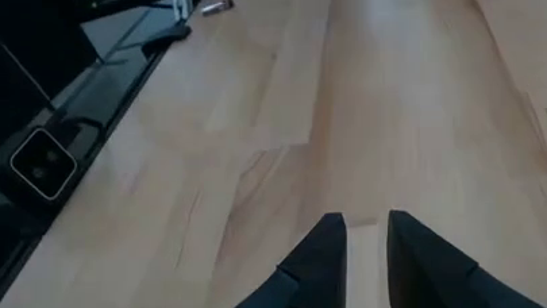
- Find the depth of the point at (211, 134).
- 14 inches
- Find the depth of the point at (123, 129).
- 16 inches
- Find the depth of the point at (26, 280).
- 12 inches
